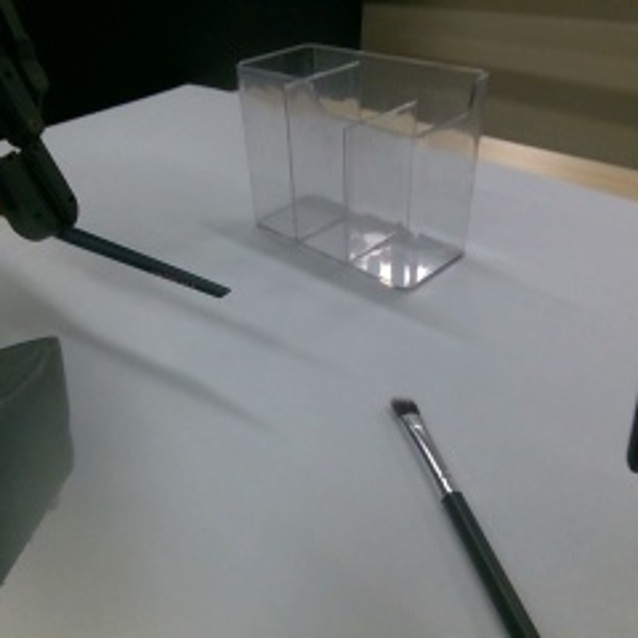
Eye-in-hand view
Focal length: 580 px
Give me the range from the camera to the box. Give it in mm. about 281 mm
The box — how wide is it in reality? Give it in mm. about 130 mm
